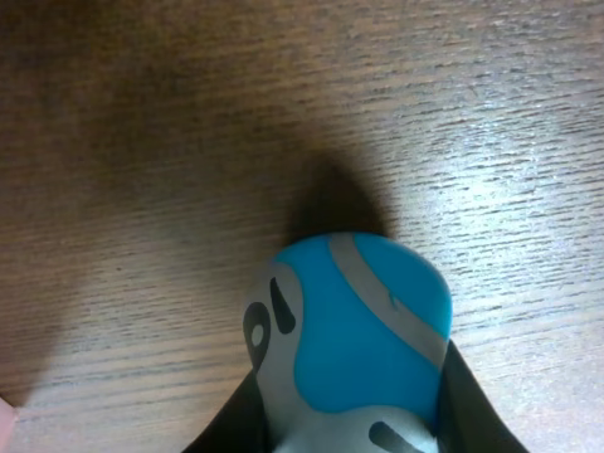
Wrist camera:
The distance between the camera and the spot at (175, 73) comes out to 8 cm.
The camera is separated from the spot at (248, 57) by 8 cm.
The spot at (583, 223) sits 11 cm from the camera.
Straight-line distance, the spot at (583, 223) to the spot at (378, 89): 8 cm.
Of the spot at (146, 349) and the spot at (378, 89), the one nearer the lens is the spot at (378, 89).
